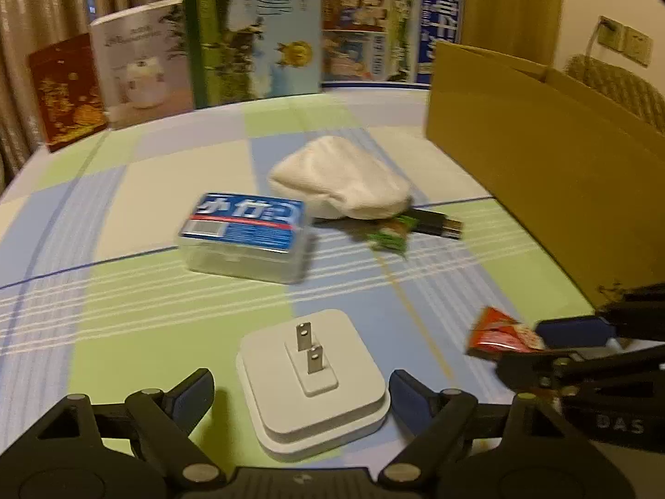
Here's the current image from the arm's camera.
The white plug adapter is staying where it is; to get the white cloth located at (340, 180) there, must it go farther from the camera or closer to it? closer
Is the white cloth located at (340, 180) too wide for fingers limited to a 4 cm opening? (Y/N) Y
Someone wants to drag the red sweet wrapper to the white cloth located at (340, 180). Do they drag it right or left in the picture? left
